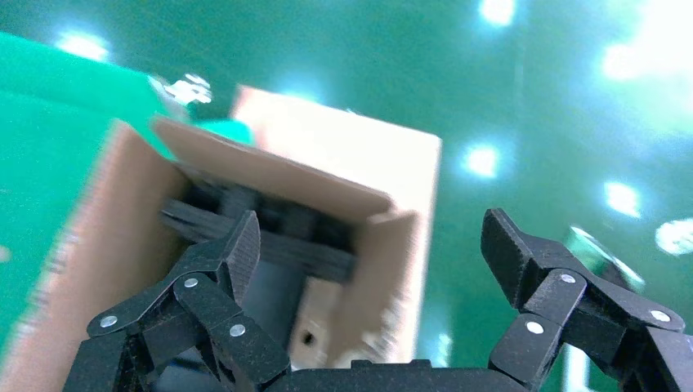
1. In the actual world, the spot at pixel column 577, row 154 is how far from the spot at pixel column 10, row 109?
about 750 mm
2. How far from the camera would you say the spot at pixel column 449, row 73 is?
about 514 mm
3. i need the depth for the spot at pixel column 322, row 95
about 474 mm
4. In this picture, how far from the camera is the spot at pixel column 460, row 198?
about 506 mm
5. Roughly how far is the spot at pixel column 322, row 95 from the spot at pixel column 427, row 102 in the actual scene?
about 150 mm
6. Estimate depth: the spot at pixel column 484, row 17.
about 530 mm
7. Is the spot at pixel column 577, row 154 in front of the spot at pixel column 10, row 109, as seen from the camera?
no
